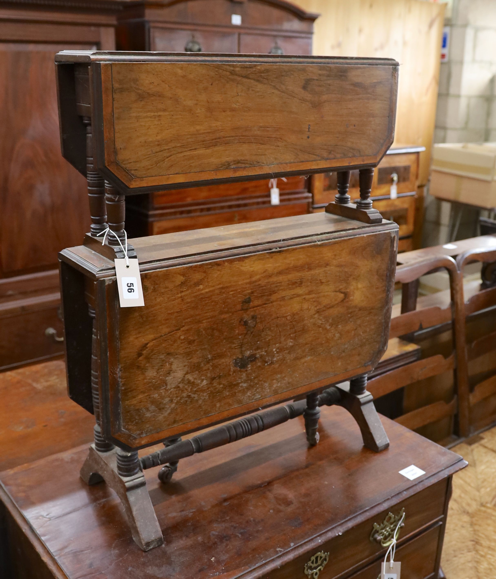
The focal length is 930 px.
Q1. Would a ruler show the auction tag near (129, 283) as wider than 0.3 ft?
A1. no

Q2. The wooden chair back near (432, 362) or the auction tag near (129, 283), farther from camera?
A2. the wooden chair back

